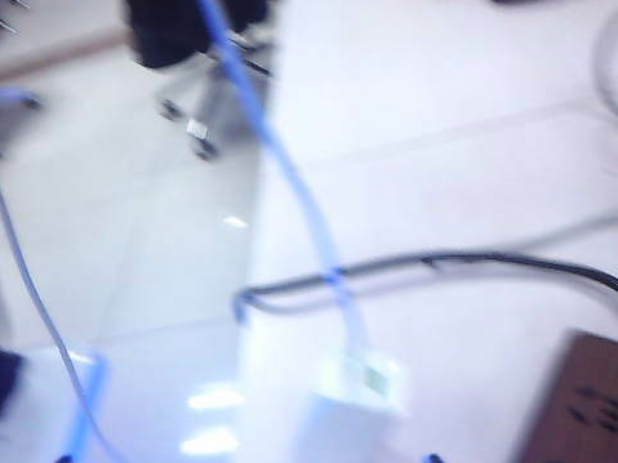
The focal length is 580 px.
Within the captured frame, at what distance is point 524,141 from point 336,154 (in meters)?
0.167

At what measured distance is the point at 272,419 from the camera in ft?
1.241

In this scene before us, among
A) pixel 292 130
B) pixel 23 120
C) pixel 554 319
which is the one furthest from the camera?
pixel 23 120

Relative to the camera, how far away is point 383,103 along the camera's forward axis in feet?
1.926

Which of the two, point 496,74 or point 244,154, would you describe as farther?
point 244,154

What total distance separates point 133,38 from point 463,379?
1.535 metres

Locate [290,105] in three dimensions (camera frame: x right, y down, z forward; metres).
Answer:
(-0.020, -0.138, 0.638)

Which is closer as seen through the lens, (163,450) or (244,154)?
(163,450)

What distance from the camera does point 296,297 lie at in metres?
0.444

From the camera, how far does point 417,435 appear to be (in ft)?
1.126

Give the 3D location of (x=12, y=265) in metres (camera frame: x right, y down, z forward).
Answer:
(-0.889, 0.100, 1.763)

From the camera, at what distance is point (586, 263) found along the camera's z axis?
1.276ft

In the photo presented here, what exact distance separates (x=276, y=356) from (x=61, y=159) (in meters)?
1.958

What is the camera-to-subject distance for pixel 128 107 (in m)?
2.252

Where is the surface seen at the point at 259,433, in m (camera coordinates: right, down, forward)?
(-0.031, 0.128, 0.374)

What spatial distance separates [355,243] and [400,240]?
0.036 metres

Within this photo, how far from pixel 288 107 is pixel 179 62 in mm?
1154

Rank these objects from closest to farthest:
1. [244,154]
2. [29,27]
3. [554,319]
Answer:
[554,319]
[244,154]
[29,27]

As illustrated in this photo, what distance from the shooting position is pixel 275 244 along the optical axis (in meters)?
0.492

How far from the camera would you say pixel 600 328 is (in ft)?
1.165

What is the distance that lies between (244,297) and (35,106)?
7.882ft

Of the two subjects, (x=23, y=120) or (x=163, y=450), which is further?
(x=23, y=120)

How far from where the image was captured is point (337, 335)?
0.408 m
